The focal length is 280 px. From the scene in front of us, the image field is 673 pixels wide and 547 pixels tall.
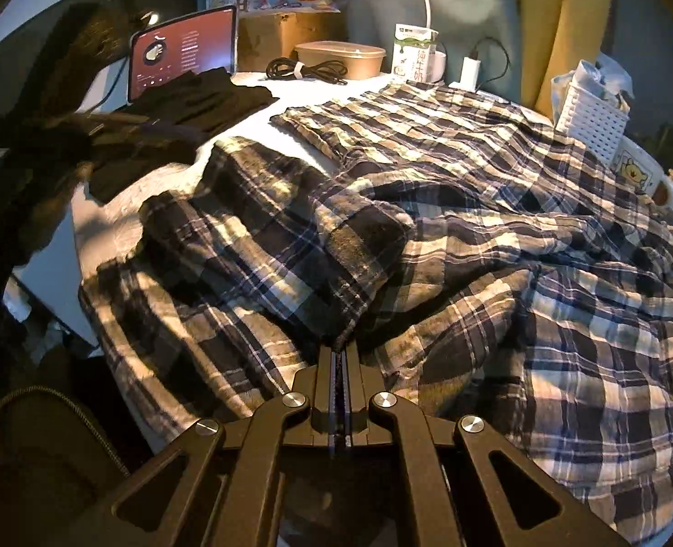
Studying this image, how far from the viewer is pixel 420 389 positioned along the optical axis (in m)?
0.099

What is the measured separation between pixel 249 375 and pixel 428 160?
20.5 cm

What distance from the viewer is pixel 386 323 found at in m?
0.112

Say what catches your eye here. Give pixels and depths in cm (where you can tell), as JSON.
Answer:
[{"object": "white basket", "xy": [596, 113]}, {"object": "pants", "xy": [430, 227], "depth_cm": 14.6}]

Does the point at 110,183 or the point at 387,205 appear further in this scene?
the point at 110,183

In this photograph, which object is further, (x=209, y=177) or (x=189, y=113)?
(x=189, y=113)

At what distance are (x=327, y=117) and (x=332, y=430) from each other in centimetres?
30.3

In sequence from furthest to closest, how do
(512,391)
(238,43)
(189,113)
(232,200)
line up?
(238,43) > (189,113) > (232,200) > (512,391)

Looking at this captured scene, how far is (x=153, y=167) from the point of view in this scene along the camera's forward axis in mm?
246

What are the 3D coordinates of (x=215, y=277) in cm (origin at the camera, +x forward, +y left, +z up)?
(12.9, 5.9, -0.2)

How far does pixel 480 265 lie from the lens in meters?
0.125

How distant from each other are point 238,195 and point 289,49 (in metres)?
0.475

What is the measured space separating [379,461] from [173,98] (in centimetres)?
50.2

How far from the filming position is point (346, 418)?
0.072 meters

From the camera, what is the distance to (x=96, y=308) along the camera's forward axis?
0.118 meters

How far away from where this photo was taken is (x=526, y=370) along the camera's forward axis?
0.308 ft

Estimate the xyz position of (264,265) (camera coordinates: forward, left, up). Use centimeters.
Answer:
(12.9, 3.4, 0.4)

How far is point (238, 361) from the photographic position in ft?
0.352
